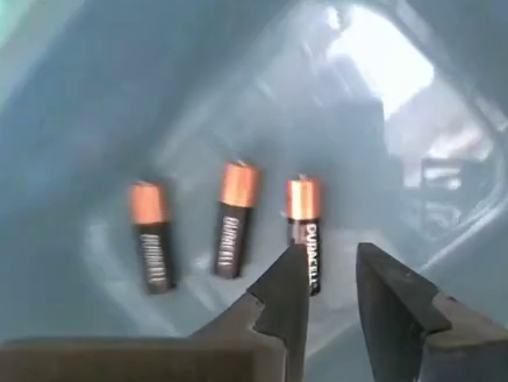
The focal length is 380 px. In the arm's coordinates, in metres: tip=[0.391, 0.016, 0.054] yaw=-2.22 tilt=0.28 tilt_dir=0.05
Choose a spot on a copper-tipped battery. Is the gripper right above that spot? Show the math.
Copper-tipped battery: at (302, 189)
Going straight down, the gripper lands at: (341, 222)
Error right in the picture ≈ -0.015 m
Error up in the picture ≈ 0.015 m
Picture right, in the arm's axes = (cos(yaw), sin(yaw)) = (cos(-2.22), sin(-2.22)) = (-0.605, -0.797)
Picture up, in the arm's axes = (-sin(yaw), cos(yaw)) = (0.797, -0.605)
Move = error right × picture right + error up × picture up = -0.015 × (-0.605, -0.797) + 0.015 × (0.797, -0.605) = (0.021, 0.003) m
Target = tip + move = (0.391, 0.016) + (0.021, 0.003) = (0.412, 0.019) m
Distance to move = √(0.021² + 0.003²) = 0.021 m
Lined up (within 0.02 m)? 0.021 ≥ 0.02, so no
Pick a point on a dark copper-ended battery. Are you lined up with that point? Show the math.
Dark copper-ended battery: at (147, 193)
Going straight down, the gripper lands at: (341, 222)
Error right in the picture ≈ -0.082 m
Error up in the picture ≈ 0.012 m
Picture right, in the arm's axes = (cos(yaw), sin(yaw)) = (cos(-2.22), sin(-2.22)) = (-0.605, -0.797)
Picture up, in the arm's axes = (-sin(yaw), cos(yaw)) = (0.797, -0.605)
Move = error right × picture right + error up × picture up = -0.082 × (-0.605, -0.797) + 0.012 × (0.797, -0.605) = (0.059, 0.058) m
Target = tip + move = (0.391, 0.016) + (0.059, 0.058) = (0.450, 0.074) m
Distance to move = √(0.059² + 0.058²) = 0.083 m
Lined up (within 0.02 m)? 0.083 ≥ 0.02, so no
